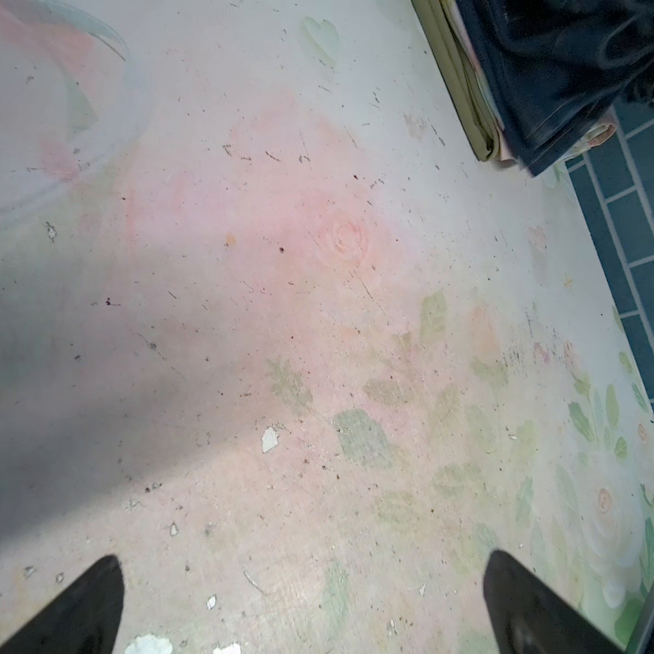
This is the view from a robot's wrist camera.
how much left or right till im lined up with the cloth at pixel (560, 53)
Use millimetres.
234 millimetres right
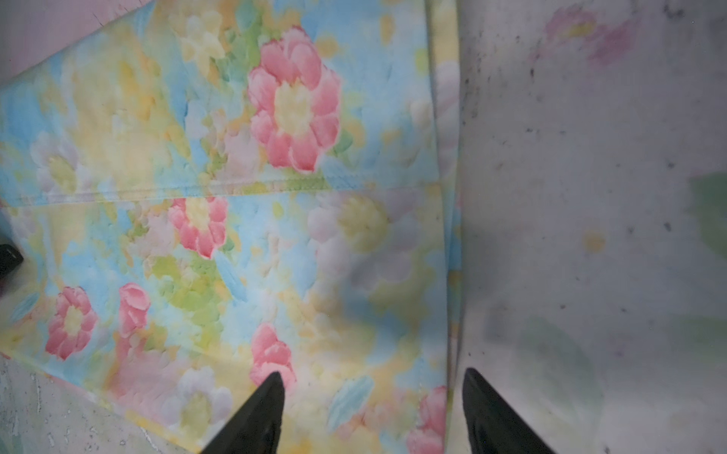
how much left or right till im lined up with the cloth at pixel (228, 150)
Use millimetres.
67 millimetres left
